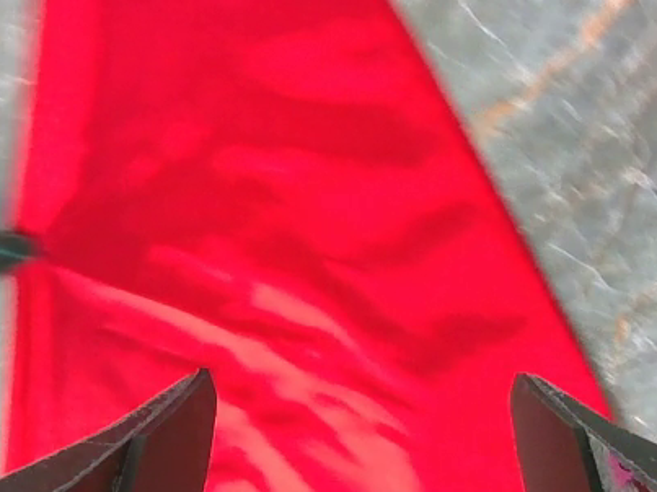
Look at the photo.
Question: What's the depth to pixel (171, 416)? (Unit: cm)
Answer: 11.8 centimeters

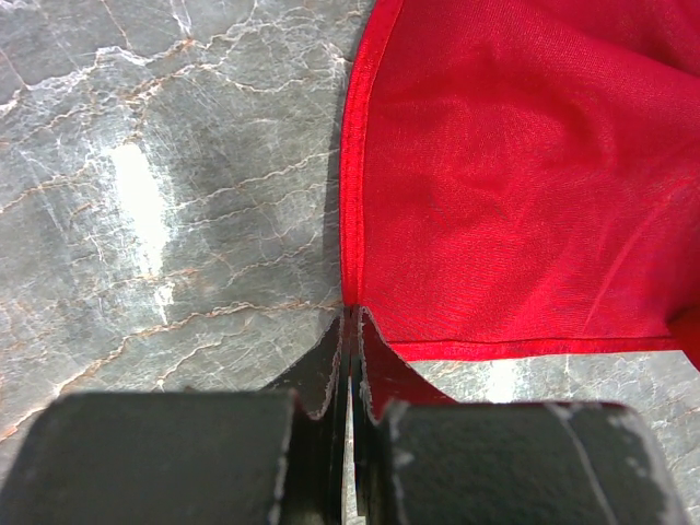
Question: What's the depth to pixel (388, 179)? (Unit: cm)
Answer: 14.7 centimeters

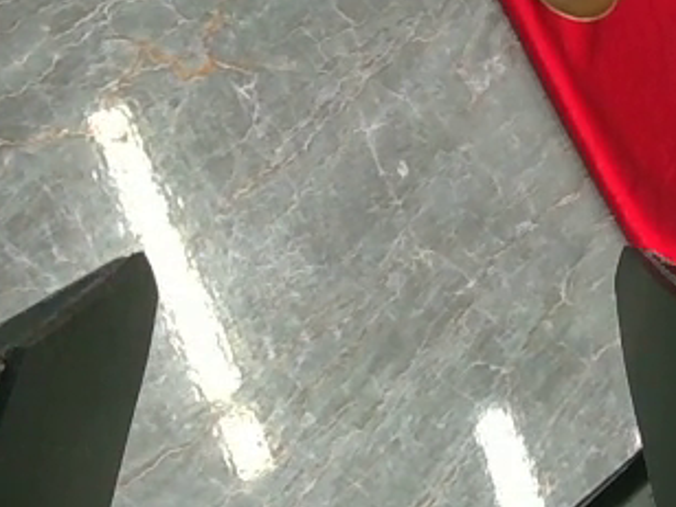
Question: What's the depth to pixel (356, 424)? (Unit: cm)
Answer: 39.7 centimeters

